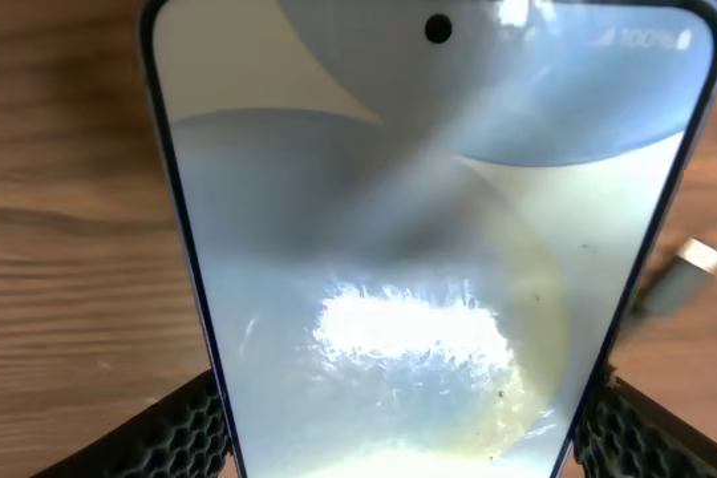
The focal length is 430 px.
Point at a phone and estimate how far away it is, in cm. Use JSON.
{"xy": [426, 148], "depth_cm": 6.5}
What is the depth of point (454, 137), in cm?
6.4
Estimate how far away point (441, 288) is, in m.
0.07
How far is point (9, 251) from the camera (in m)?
0.10
